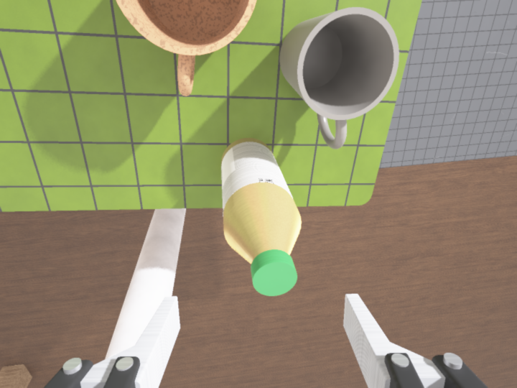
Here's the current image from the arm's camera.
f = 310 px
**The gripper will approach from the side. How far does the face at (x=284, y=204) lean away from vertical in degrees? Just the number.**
26

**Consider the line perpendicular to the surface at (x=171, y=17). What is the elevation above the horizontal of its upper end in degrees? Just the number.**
90

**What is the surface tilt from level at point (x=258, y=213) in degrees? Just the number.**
64

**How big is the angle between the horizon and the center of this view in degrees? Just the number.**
61

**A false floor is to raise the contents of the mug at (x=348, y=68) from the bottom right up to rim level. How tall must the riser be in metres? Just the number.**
0.099

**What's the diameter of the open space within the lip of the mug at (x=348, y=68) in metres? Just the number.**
0.073

